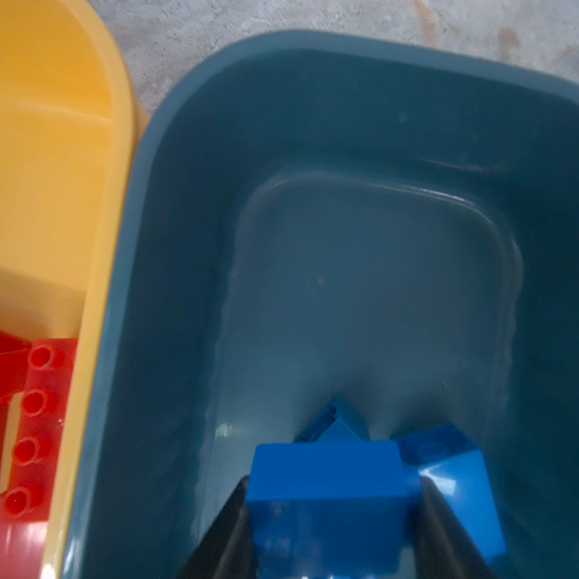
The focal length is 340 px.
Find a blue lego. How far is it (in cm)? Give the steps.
Location: (329, 495)
Edge pixels: (250, 513), (408, 506)
Size in pixels = sqrt((408 - 250)**2 + (513 - 506)**2) = 158 px
Physical size ~ 3.8 cm
Depth = focal length * physical size / size in pixels = 340 * 3.8 / 158 = 8.2 cm
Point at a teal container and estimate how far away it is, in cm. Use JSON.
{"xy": [399, 234], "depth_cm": 16.1}
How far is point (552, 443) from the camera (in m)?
0.132
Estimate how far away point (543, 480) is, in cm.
13.3
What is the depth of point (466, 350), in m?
0.160
